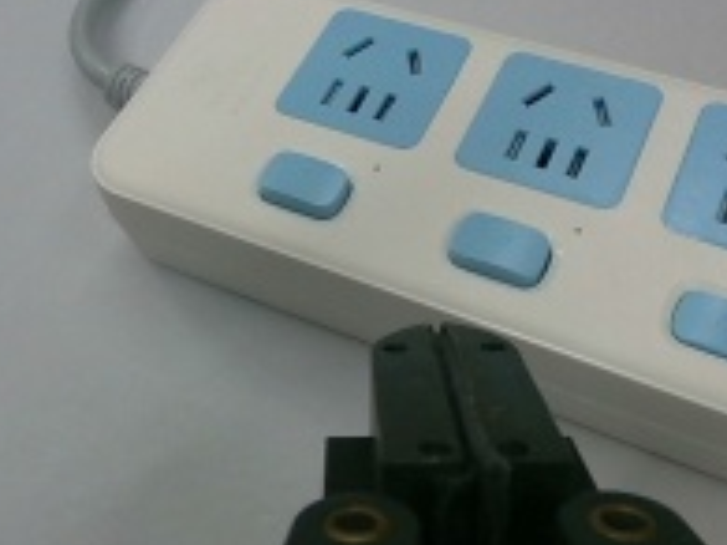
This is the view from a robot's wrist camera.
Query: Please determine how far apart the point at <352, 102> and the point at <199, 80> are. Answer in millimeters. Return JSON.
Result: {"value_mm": 36}
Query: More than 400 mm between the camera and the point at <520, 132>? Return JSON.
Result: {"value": false}
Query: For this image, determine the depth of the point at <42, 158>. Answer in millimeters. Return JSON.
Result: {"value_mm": 218}
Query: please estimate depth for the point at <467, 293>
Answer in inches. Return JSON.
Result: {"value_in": 5.9}
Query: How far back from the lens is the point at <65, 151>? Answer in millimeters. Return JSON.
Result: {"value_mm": 219}
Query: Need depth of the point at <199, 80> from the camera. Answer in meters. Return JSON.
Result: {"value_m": 0.185}
